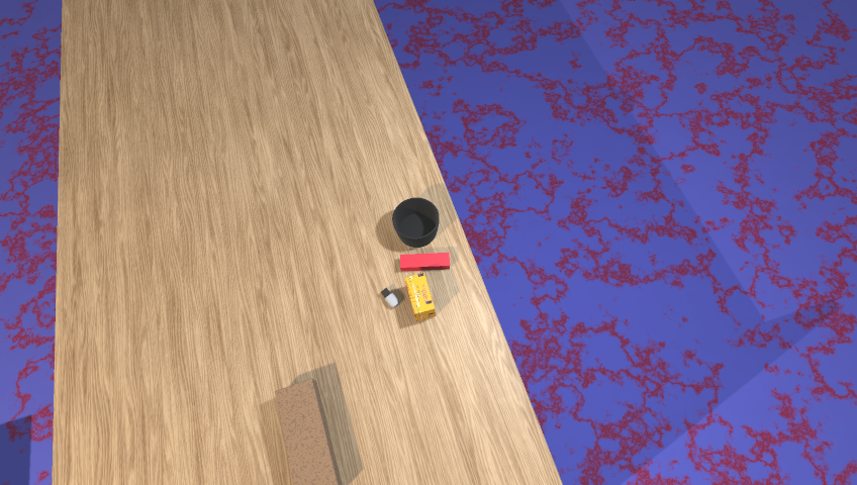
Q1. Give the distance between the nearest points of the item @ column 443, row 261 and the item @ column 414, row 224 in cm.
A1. About 1.8 centimetres.

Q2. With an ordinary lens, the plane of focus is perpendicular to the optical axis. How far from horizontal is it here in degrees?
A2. About 26°.

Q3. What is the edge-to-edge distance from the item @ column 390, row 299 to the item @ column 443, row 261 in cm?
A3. About 4.4 centimetres.

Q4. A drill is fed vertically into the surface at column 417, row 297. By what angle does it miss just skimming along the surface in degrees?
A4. About 90°.

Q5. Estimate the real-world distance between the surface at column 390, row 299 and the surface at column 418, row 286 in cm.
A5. About 6.2 centimetres.

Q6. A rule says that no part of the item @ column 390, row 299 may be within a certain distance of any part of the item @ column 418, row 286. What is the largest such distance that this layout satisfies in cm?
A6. About 2.0 centimetres.

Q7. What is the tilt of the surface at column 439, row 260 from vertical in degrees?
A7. About 89°.

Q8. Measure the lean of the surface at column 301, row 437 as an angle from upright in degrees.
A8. About 90°.

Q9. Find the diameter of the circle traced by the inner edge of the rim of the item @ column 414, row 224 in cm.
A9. About 8.2 centimetres.

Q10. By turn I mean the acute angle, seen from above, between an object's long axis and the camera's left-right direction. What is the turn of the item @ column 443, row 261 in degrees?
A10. About 2°.

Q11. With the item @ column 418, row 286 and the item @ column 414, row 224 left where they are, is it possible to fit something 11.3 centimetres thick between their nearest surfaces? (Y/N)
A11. N.

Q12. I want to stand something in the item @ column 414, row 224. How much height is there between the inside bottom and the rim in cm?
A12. About 4.7 centimetres.

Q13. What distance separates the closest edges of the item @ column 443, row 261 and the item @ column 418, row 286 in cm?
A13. About 2.2 centimetres.

